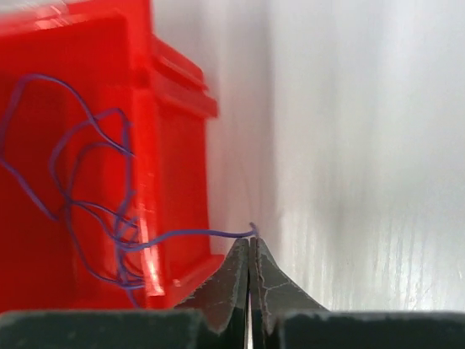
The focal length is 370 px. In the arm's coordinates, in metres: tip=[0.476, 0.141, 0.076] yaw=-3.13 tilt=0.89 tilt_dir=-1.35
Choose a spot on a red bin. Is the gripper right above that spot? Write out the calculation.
Red bin: pixel (87, 42)
Spot straight below the gripper: (277, 230)
Offset right in the image ≈ -0.076 m
Offset up in the image ≈ 0.090 m
Image right, in the arm's axes = (cos(yaw), sin(yaw)) = (cos(-3.13), sin(-3.13)) = (-1.000, -0.012)
Image up, in the arm's axes = (-sin(yaw), cos(yaw)) = (0.012, -1.000)
Move = offset right × image right + offset up × image up = -0.076 × (-1.000, -0.012) + 0.090 × (0.012, -1.000) = (0.077, -0.089) m
Target = tip + move = (0.476, 0.141) + (0.077, -0.089) = (0.553, 0.052) m
Distance to move = √(0.077² + (-0.089)²) = 0.118 m
Lined up (within 0.02 m)? 0.118 ≥ 0.02, so no
